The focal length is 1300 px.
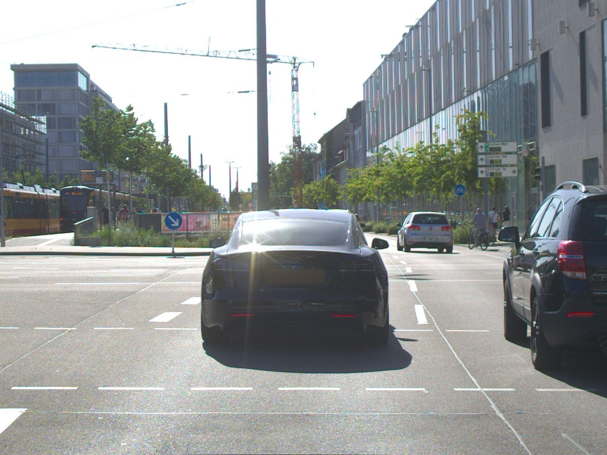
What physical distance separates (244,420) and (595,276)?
343 cm

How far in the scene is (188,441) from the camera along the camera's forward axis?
8.44 meters

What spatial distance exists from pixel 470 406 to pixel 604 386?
172cm

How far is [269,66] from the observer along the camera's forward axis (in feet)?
158

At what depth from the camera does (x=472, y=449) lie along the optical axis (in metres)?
8.24

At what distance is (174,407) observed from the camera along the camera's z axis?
986 cm

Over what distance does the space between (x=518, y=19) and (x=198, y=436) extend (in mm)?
67320

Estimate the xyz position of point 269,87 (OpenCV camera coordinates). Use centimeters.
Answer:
(-124, -517, 4818)

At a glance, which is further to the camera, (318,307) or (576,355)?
(318,307)

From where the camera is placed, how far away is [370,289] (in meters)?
12.7

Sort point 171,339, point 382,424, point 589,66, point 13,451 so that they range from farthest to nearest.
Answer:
point 589,66, point 171,339, point 382,424, point 13,451

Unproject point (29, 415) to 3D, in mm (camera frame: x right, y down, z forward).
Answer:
(-1981, 1350, 9356)

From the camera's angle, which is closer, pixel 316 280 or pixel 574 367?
pixel 574 367

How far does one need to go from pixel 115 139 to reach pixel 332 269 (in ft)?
140

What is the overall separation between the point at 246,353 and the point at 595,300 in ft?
12.1

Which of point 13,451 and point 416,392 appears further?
point 416,392

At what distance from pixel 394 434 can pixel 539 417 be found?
1.32 meters

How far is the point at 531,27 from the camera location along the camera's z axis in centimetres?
6982

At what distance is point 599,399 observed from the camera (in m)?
10.3

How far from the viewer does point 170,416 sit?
30.9 feet

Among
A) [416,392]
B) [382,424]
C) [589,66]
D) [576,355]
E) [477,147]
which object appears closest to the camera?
[382,424]

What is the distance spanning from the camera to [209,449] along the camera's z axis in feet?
26.7

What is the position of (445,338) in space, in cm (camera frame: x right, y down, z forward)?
(162, 126, 1484)
